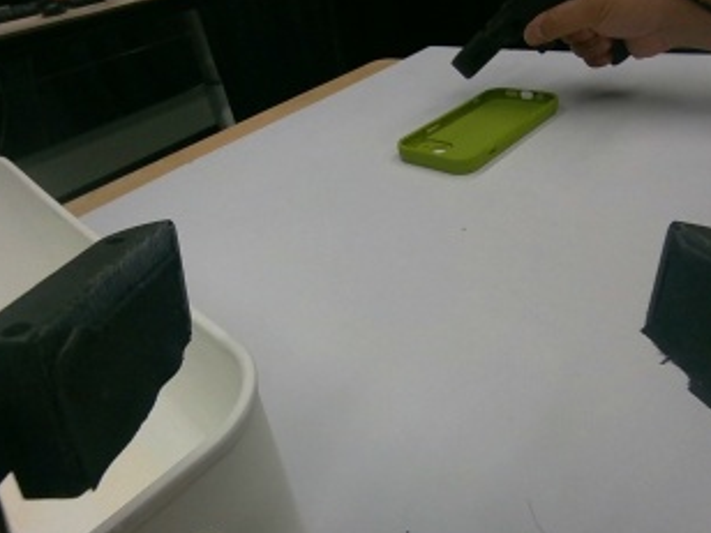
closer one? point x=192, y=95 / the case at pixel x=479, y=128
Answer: the case at pixel x=479, y=128
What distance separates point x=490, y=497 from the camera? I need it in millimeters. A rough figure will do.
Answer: about 177 millimetres
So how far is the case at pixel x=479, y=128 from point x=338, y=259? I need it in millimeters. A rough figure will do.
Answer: about 209 millimetres
